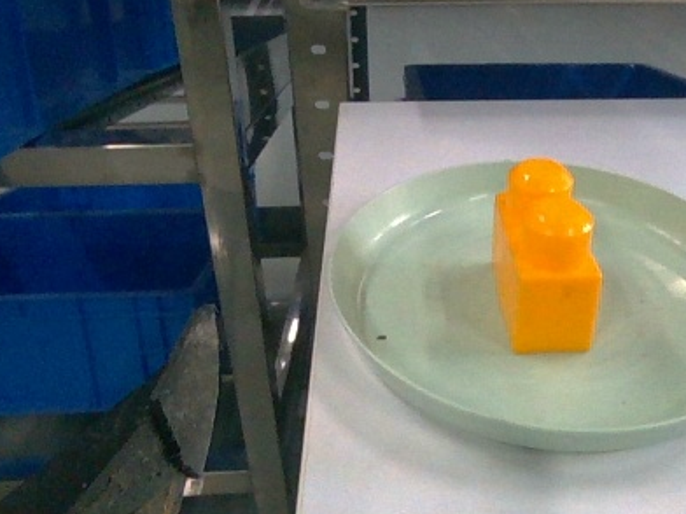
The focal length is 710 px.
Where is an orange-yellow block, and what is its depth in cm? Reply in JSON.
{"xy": [548, 273], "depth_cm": 25.8}
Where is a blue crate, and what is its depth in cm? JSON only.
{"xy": [104, 313], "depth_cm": 83.5}
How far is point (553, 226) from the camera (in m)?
0.26
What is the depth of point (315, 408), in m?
0.25
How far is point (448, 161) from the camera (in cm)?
42.6
